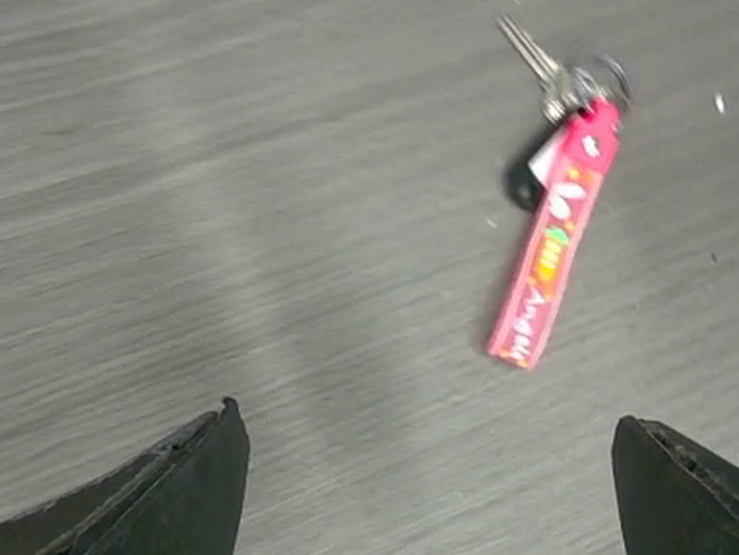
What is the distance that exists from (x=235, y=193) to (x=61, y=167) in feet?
0.178

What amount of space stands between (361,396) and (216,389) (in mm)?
50

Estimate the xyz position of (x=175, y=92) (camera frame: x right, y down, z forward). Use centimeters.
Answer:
(-6.3, -6.1, 26.6)

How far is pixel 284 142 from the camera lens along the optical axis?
0.890ft

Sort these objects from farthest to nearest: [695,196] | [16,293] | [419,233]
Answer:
[695,196] → [419,233] → [16,293]

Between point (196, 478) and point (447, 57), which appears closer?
point (196, 478)

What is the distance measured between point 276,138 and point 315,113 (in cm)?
1.6

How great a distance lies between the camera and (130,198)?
10.28 inches

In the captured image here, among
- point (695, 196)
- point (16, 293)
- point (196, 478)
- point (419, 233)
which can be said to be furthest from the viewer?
point (695, 196)

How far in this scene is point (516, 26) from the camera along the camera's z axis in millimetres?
289

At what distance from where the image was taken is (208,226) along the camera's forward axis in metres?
0.265

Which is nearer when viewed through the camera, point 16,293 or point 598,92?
point 16,293

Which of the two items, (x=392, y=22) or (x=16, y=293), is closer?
(x=16, y=293)

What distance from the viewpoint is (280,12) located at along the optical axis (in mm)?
274

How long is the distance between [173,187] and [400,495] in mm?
132

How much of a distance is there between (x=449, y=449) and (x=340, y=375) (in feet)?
0.160

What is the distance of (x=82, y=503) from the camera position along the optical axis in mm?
99

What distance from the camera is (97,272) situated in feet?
0.846

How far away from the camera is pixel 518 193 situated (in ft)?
0.937

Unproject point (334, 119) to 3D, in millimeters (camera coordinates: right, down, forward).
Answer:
(-11, -55, 275)

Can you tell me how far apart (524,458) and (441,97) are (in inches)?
5.41

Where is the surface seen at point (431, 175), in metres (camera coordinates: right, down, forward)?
(0.023, -0.037, 0.280)

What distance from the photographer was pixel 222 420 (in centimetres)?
13.9
